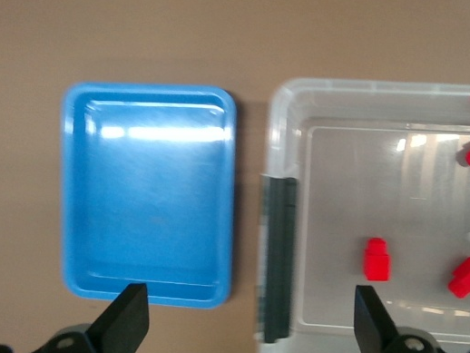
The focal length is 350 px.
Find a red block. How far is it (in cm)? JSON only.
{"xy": [376, 259], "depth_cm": 49.6}
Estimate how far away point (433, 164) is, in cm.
51.4
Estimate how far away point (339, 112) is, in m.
0.481
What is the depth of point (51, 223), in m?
0.567
